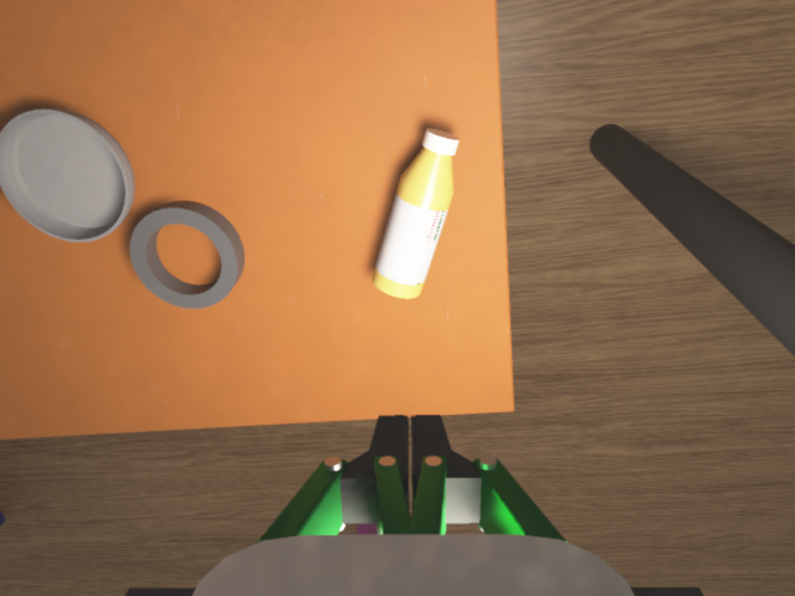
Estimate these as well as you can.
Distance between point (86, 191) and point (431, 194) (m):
0.34
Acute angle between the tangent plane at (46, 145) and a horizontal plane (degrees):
0
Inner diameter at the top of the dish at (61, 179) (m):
0.12
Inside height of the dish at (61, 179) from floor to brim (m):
0.02
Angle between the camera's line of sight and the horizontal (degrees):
63
